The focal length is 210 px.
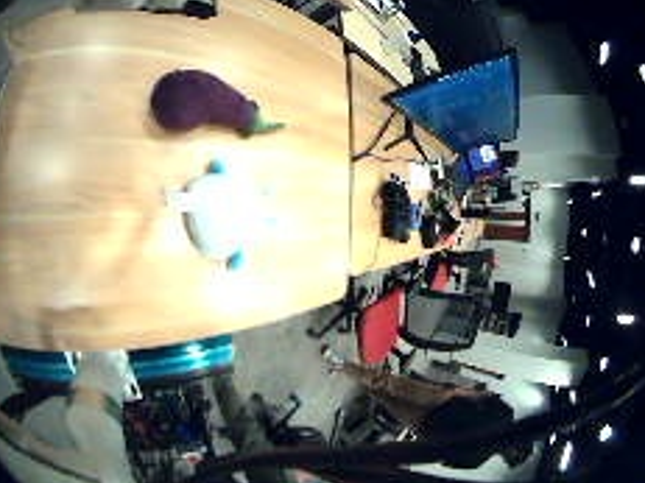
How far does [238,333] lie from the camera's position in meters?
1.12

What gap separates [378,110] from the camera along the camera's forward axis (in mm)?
655

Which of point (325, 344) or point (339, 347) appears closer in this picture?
point (325, 344)

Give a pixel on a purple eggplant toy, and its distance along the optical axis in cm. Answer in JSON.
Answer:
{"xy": [208, 101], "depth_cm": 21.5}

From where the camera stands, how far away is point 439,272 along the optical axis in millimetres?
1919

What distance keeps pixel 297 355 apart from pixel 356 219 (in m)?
1.27

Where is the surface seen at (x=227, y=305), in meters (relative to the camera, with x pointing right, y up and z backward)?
(-0.167, -0.120, -0.350)

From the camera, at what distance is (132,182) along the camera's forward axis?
0.22 metres

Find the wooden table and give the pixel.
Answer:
[82, 185]

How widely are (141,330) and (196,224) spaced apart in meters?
0.21

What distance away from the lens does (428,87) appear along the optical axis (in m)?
0.40

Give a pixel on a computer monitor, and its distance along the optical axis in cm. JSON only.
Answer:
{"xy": [459, 101], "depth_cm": 46.4}

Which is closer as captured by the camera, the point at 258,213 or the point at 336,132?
the point at 258,213

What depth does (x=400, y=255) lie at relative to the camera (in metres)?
0.85

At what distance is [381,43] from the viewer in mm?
647

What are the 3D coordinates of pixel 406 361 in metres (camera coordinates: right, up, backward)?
(0.586, -0.838, -1.315)

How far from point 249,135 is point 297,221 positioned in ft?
0.64

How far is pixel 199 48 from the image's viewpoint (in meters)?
0.23

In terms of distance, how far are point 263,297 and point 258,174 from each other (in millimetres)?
236

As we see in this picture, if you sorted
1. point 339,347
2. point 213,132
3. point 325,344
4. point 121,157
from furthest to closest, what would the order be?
point 339,347 > point 325,344 > point 213,132 > point 121,157
